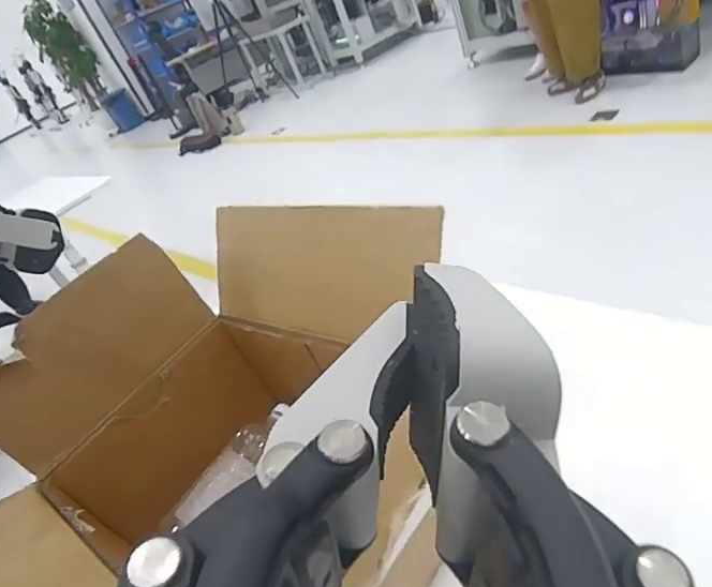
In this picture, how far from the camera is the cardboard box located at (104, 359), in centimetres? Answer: Looks like 52.9 cm.
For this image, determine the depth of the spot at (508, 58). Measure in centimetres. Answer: The spot at (508, 58) sits about 359.6 cm away.
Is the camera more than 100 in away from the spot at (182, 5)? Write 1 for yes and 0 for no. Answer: 1
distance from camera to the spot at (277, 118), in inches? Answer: I'd estimate 179.3 in.
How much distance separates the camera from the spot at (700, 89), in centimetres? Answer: Maybe 220.7 cm.
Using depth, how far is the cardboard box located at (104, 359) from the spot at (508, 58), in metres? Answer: Roughly 3.769 m.
